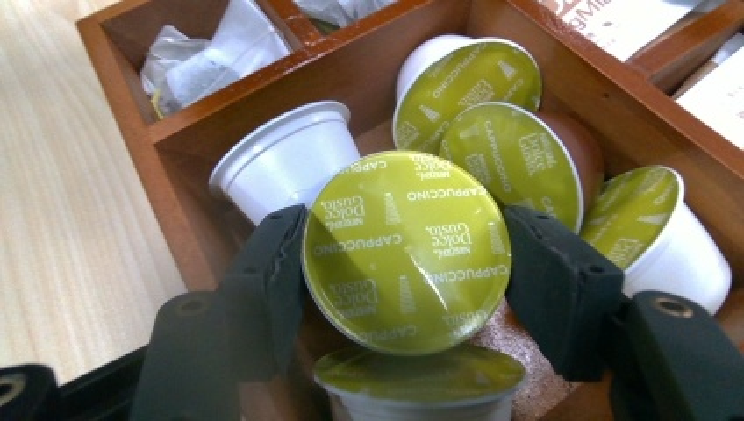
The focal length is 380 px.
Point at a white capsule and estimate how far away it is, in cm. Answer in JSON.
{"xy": [286, 165], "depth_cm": 10.8}
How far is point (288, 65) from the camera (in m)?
0.117
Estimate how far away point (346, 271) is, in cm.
8.3
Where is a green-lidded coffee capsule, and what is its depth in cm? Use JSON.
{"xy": [406, 251], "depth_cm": 8.3}
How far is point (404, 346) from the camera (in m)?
0.078
